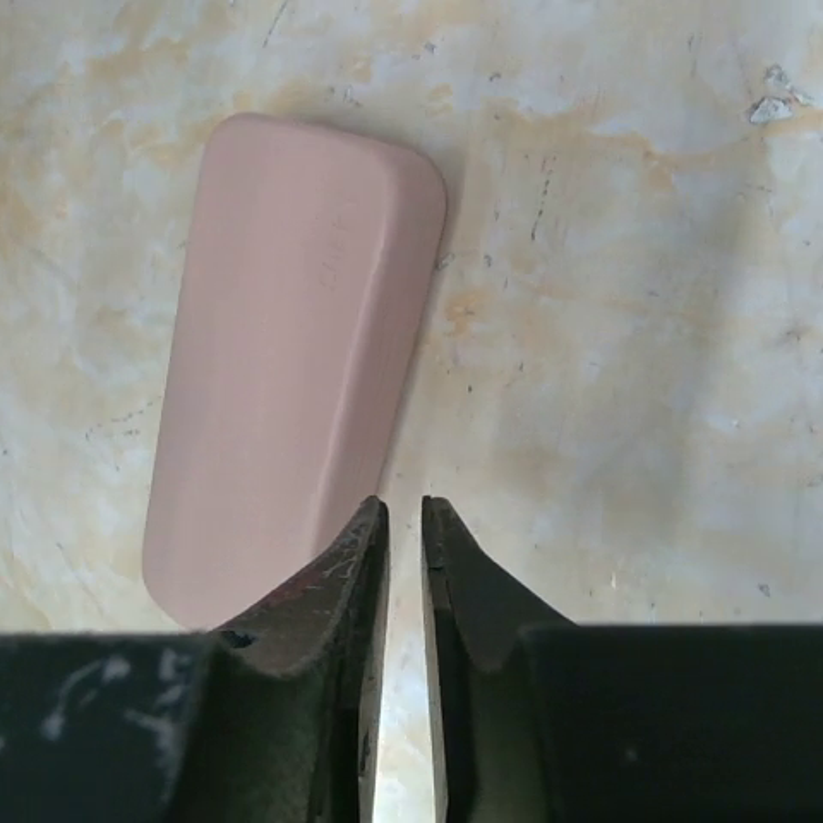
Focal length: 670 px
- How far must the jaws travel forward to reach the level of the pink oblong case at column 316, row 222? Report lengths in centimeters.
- 7.1 centimeters
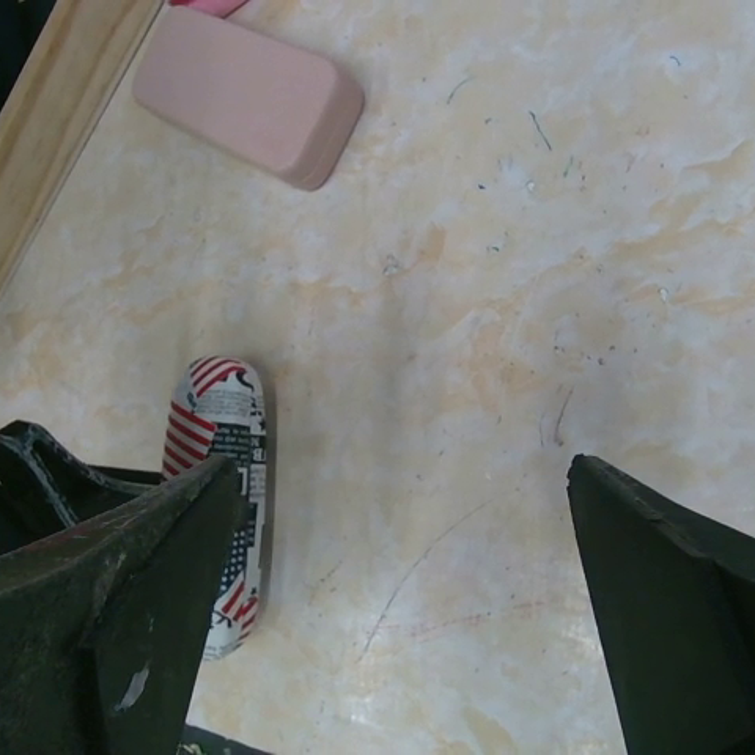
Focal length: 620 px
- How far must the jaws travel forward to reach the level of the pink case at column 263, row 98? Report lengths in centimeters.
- 26.5 centimeters
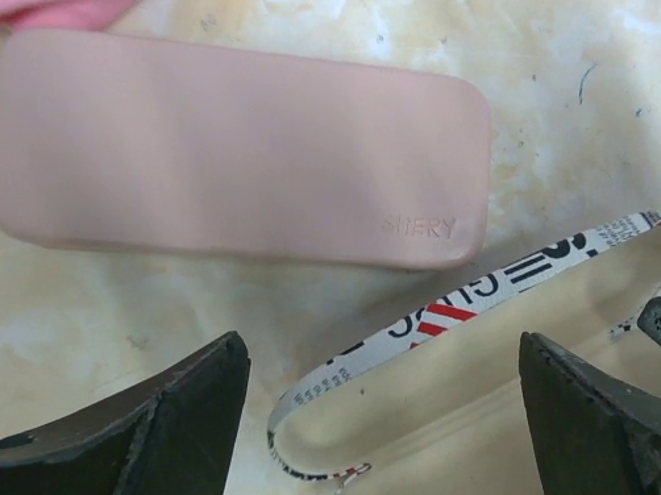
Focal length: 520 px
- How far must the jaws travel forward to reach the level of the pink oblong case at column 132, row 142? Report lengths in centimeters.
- 5.6 centimeters
